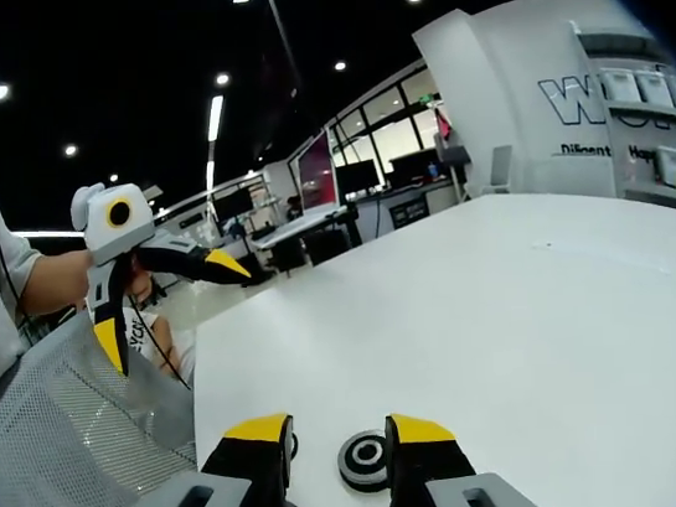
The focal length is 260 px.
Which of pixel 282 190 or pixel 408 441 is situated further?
pixel 282 190

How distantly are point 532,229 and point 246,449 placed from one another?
605 mm

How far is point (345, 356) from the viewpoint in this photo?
27.0cm

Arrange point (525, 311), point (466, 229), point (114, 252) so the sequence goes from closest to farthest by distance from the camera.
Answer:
point (114, 252), point (525, 311), point (466, 229)

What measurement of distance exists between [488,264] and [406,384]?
26.9 cm

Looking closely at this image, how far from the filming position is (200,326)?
1.696ft

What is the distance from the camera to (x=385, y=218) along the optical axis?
2.072 m

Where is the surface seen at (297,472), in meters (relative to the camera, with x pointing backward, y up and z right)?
(-0.139, -0.157, -0.031)

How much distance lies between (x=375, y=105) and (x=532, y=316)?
401.6 cm

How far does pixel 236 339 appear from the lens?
39.9 centimetres

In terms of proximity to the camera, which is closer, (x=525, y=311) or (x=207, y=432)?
(x=207, y=432)

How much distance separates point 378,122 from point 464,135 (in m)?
1.874

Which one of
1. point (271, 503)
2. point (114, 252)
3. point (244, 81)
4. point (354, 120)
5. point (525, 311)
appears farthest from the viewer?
point (354, 120)

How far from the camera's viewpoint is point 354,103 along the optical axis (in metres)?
3.718

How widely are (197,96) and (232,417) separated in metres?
3.160

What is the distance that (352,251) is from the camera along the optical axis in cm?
71.6

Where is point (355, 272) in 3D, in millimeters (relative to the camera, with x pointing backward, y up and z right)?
(-532, -38, 35)

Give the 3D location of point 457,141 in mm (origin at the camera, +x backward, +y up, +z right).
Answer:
(-2121, 1074, 1095)

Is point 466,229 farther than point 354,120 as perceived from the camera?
No

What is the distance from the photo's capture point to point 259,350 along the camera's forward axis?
0.339m

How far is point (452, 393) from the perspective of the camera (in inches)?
6.82

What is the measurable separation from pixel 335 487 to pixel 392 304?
0.257 metres

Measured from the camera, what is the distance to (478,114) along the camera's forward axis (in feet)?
5.982
